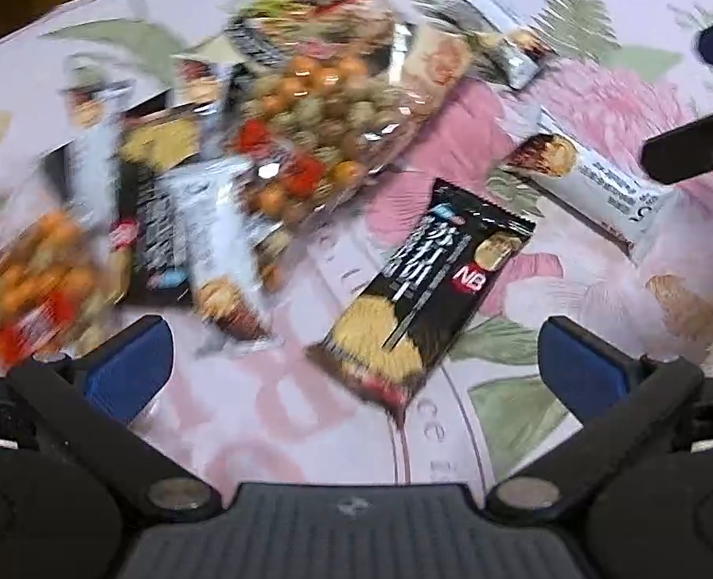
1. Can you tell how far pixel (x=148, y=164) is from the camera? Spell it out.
thirty-three centimetres
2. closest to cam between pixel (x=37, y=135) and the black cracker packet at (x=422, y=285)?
the black cracker packet at (x=422, y=285)
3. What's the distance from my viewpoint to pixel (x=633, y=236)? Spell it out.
thirty centimetres
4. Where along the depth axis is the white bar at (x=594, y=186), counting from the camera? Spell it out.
thirty centimetres
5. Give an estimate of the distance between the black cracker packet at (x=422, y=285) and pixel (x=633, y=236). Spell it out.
twelve centimetres
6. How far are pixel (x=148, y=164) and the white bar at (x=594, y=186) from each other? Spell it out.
twenty-five centimetres
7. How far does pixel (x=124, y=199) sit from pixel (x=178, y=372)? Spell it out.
eleven centimetres
